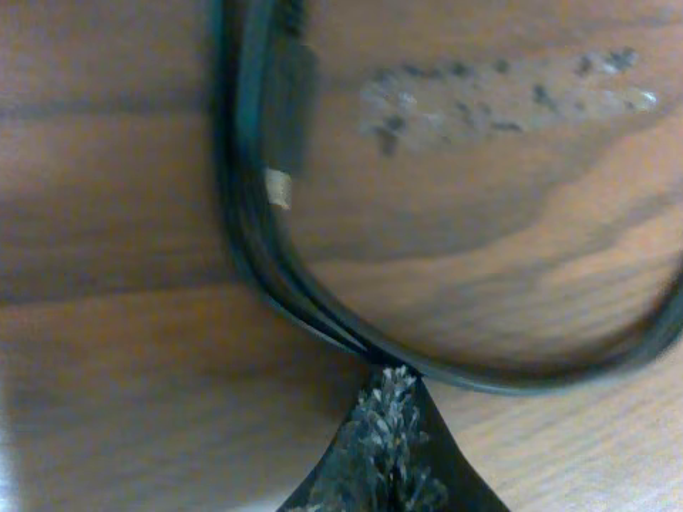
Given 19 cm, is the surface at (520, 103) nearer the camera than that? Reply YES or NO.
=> YES.
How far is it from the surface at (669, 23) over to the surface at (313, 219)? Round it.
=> Approx. 11 cm.
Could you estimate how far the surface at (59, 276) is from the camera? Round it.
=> Approx. 8 cm.
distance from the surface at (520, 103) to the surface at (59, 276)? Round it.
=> Approx. 10 cm.
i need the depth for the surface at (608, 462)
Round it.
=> Approx. 13 cm.
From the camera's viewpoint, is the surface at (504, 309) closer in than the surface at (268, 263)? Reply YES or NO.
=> NO.
